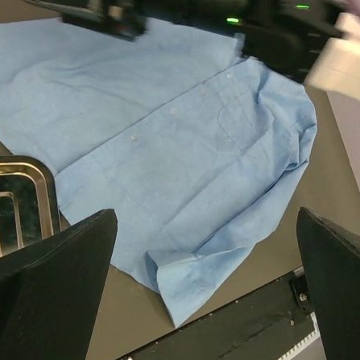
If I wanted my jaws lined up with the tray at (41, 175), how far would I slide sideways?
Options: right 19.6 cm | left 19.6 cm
left 19.6 cm
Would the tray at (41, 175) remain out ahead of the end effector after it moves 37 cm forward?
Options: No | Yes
No
